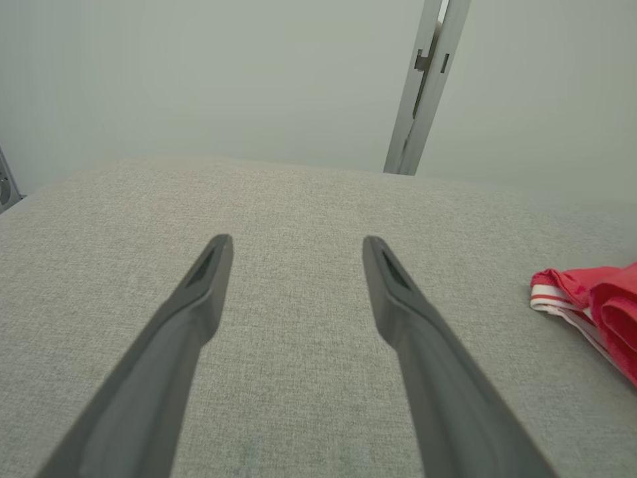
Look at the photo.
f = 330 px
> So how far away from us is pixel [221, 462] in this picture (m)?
0.156 m
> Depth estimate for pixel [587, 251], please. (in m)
0.337 m
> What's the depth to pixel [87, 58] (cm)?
61.0 cm
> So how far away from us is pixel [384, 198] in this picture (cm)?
38.1 cm
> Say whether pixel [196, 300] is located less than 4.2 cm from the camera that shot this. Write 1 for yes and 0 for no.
0
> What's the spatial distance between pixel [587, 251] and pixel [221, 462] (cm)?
37.4 cm
